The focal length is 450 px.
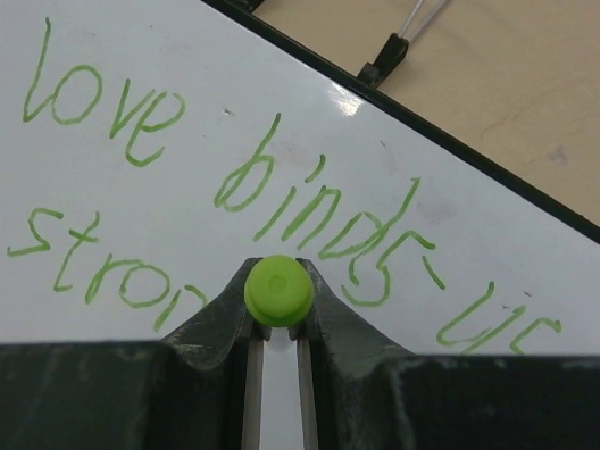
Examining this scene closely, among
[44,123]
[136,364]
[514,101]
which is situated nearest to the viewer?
[136,364]

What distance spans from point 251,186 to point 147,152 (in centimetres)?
5.4

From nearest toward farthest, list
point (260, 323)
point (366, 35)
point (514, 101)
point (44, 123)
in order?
point (260, 323) < point (44, 123) < point (514, 101) < point (366, 35)

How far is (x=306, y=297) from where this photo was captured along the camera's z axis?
10.5 cm

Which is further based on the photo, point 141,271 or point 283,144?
point 141,271

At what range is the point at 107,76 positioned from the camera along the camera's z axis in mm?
205

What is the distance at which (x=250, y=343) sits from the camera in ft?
0.29

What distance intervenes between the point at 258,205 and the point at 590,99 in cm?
32.2

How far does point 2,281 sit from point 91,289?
5.3 centimetres

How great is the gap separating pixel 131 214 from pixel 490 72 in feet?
1.07

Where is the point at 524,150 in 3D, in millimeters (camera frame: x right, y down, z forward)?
(180, -60, 362)

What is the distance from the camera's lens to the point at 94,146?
213mm

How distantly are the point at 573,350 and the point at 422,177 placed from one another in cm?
9.9

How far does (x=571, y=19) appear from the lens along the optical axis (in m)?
0.40

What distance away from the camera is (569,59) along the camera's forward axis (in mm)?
385

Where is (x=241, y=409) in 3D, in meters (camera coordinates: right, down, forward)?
(-0.010, 0.031, 0.075)

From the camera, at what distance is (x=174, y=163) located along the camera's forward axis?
0.21 metres

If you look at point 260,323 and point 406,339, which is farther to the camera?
point 406,339

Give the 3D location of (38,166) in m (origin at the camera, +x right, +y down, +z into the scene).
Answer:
(-0.132, -0.029, 0.219)

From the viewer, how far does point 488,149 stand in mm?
364

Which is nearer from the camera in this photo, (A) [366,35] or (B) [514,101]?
(B) [514,101]

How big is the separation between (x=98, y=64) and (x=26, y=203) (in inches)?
3.24

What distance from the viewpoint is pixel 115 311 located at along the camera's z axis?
227mm
